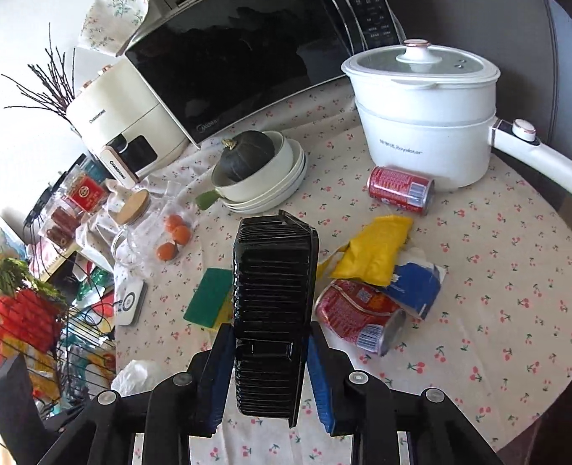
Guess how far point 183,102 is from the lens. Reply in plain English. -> The z-distance from the camera to point 183,102 is 387 mm.
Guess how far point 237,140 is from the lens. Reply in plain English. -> The z-distance from the camera to point 237,140 is 420 mm.
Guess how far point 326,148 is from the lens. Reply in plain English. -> The z-distance from the camera to point 326,148 is 486 mm.
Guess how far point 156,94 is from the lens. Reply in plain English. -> The z-distance from the camera to point 156,94 is 360 mm.
